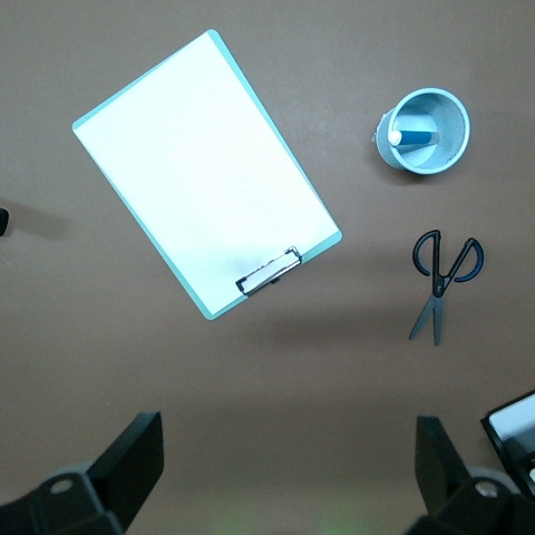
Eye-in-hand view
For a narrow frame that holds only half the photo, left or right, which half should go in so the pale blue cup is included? right
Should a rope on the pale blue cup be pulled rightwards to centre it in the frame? no
